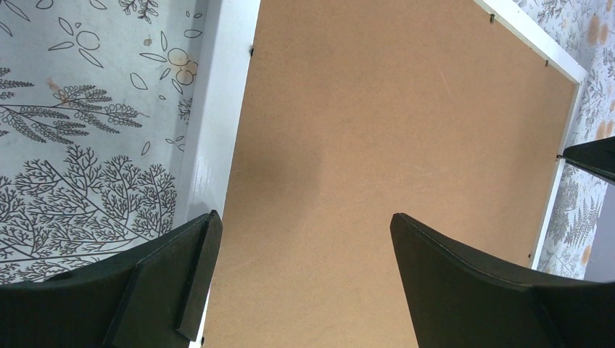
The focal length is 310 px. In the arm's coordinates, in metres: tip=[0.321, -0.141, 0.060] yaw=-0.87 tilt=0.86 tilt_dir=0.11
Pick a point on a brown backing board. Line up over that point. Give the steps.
Brown backing board: at (404, 112)
Where the gripper would land: (270, 199)
Offset right in the image ≈ 0.104 m
Offset up in the image ≈ 0.050 m
Image right, in the arm's axes = (cos(yaw), sin(yaw)) = (cos(-0.87), sin(-0.87)) = (0.645, -0.764)
Image up, in the arm's axes = (-sin(yaw), cos(yaw)) = (0.764, 0.645)
Move = offset right · image right + offset up · image up = 0.104 · (0.645, -0.764) + 0.050 · (0.764, 0.645) = (0.105, -0.047) m
New position = tip + move = (0.321, -0.141) + (0.105, -0.047) = (0.426, -0.188) m
Distance to move = √(0.105² + (-0.047)²) = 0.115 m
Lined up before the move (within 0.02 m)? 0.115 ≥ 0.02, so no
